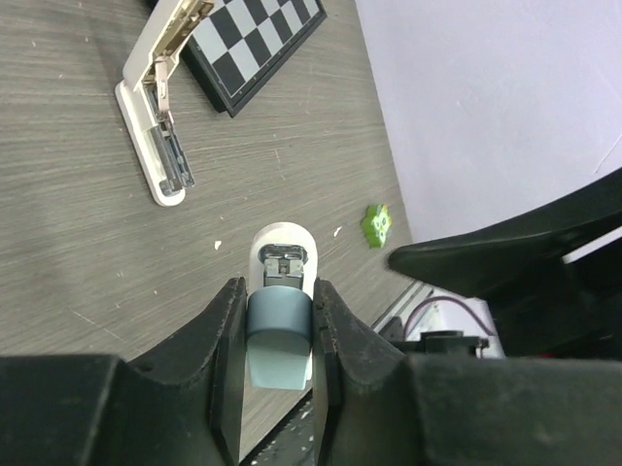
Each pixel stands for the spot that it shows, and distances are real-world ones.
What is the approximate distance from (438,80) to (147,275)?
0.648 metres

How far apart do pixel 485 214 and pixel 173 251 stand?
617 millimetres

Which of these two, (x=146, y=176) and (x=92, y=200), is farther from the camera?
(x=146, y=176)

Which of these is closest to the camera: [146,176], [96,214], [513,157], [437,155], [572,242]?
[572,242]

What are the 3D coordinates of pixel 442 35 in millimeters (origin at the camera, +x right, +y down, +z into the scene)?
(228, -344, 746)

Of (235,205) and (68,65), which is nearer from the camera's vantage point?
(68,65)

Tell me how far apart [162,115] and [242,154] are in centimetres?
12.8

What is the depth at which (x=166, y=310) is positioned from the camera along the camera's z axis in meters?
0.329

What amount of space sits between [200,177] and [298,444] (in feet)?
0.975

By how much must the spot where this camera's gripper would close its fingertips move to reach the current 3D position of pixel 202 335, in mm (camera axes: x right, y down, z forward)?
(-10, 3, -61)

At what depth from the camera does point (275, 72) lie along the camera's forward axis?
1.579 ft

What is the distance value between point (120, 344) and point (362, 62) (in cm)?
65.8

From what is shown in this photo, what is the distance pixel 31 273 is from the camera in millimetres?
248

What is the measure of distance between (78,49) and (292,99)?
28.6 cm

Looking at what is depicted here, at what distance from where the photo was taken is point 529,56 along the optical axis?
2.285 ft

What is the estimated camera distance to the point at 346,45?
71.9 centimetres

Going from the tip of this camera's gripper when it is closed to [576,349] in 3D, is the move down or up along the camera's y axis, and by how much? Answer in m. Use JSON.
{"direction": "down", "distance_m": 0.036}

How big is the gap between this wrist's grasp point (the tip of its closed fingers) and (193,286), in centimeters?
22.8

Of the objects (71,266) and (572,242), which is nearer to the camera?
(572,242)

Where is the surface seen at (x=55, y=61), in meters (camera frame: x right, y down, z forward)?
(-0.180, -0.121, 0.283)

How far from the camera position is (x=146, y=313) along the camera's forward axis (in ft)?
1.028

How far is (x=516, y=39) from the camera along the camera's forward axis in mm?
698

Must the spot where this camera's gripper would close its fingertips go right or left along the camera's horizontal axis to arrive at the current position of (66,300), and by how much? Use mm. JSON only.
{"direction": "left", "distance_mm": 148}

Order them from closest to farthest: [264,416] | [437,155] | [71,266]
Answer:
[71,266] → [264,416] → [437,155]

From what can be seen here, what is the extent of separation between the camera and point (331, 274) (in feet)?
1.833

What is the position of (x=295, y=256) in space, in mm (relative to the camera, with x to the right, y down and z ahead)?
(-6, 9, 157)

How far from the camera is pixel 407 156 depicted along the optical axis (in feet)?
2.696
